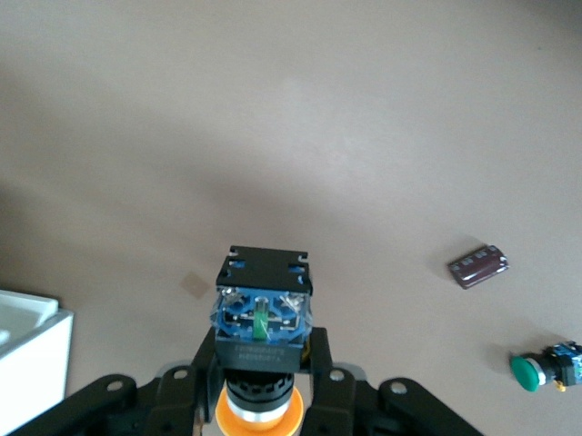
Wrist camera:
1. Which is nearer to us in this shot, pixel <530, 146> or pixel <265, 355>? Reply in plain English.
It looks like pixel <265, 355> is nearer.
2. In the actual world, pixel <296, 22> is how far from pixel <530, 146>? Reply in plain English.
Close to 11.0 inches.
3. Determine whether pixel <544, 350> is located at a distance greater than 8 inches from the camera. (yes/no)
yes
